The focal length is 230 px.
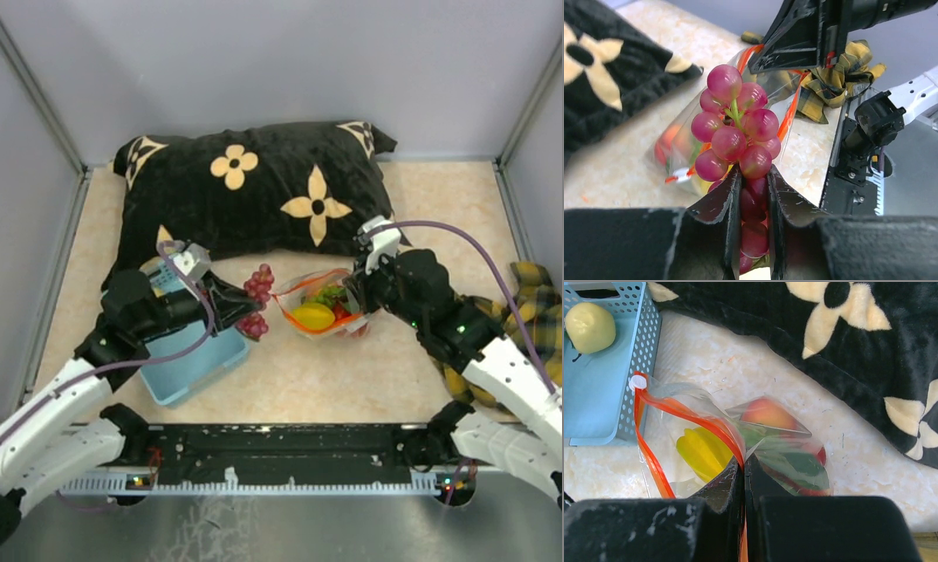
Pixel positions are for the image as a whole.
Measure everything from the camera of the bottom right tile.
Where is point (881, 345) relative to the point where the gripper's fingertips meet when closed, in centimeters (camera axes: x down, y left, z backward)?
(-11.5, -16.1, -12.4)

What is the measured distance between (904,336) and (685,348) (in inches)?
13.91

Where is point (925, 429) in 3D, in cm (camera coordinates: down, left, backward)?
(0.9, -25.7, -33.3)

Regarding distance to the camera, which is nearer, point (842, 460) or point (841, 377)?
point (841, 377)

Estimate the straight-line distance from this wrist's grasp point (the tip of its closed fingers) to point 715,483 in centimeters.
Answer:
5.9

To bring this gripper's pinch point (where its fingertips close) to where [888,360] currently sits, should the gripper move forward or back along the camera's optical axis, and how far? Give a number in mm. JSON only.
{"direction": "forward", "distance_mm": 126}

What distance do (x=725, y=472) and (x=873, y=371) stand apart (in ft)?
0.878

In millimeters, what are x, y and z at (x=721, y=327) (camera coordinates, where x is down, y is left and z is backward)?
(-190, 58, -447)

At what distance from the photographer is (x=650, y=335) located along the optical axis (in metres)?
0.407

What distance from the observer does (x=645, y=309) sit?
38.3 centimetres

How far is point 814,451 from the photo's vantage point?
0.339 metres

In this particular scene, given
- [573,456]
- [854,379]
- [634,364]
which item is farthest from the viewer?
[573,456]

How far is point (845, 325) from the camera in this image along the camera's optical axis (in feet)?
0.923

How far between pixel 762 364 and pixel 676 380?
6.29 inches

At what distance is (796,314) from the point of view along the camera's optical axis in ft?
1.002

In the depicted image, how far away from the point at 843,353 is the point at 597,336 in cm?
41.6

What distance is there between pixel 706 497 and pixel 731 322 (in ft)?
1.149

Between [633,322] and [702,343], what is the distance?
159 mm

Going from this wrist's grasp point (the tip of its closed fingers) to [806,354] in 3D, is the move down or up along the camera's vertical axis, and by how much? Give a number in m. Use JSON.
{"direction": "up", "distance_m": 0.121}

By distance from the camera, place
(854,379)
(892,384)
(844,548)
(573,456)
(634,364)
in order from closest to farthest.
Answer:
(844,548), (892,384), (854,379), (634,364), (573,456)

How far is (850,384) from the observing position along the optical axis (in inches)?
12.59

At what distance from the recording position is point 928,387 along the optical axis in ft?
0.928

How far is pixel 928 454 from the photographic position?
0.328 metres

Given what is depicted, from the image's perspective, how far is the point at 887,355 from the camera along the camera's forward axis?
0.274 metres

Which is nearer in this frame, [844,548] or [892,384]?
[844,548]

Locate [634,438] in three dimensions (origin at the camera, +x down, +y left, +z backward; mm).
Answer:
(23, 183, -360)

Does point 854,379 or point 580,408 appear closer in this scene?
point 854,379
